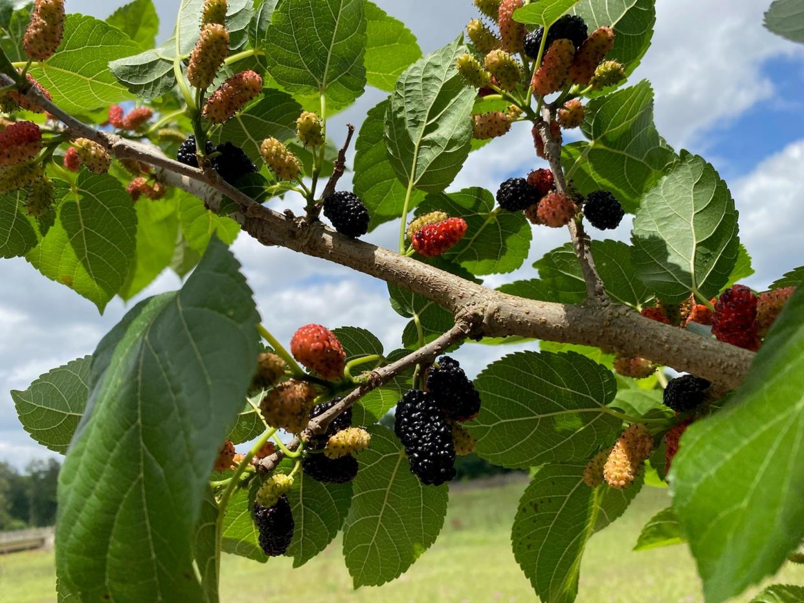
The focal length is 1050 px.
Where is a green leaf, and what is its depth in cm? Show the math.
Position in the image: (388, 514)
Edge pixels: (382, 583), (393, 435)
Apparent size = √((393 - 382)² + (583 - 435)²) = 148 px
True size ≈ 4.7 cm
Distance = focal length · true size / apparent size = 1050 · 4.7 / 148 = 33.3 cm
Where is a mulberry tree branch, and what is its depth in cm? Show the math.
Position in the image: (448, 287)
Edge pixels: (9, 79), (740, 377)
Apparent size = √((740 - 9)² + (377 - 79)²) = 789 px
True size ≈ 20.7 cm
Distance = focal length · true size / apparent size = 1050 · 20.7 / 789 = 27.5 cm
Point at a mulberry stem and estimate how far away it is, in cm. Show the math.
Position in the image: (281, 351)
Edge pixels: (257, 325), (303, 376)
Apparent size = √((303 - 257)² + (376 - 325)²) = 69 px
True size ≈ 1.7 cm
Distance = focal length · true size / apparent size = 1050 · 1.7 / 69 = 25.9 cm
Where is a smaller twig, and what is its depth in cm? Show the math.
Position in the image: (378, 381)
Edge pixels: (259, 464), (479, 315)
Apparent size = √((479 - 259)² + (464 - 315)²) = 266 px
True size ≈ 6.9 cm
Distance = focal length · true size / apparent size = 1050 · 6.9 / 266 = 27.2 cm
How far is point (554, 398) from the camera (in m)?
0.314
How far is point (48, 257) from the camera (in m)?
0.403
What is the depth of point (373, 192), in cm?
36.0
